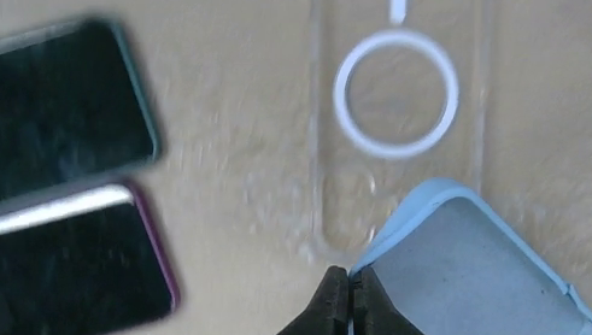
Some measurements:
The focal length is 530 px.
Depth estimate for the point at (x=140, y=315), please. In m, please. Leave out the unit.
0.254

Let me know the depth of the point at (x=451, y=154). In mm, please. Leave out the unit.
234

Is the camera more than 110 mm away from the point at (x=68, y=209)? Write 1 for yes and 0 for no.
1

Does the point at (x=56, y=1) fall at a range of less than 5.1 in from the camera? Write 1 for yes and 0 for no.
0

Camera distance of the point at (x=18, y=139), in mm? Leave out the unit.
253

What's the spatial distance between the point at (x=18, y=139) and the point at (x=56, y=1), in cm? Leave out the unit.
6.3

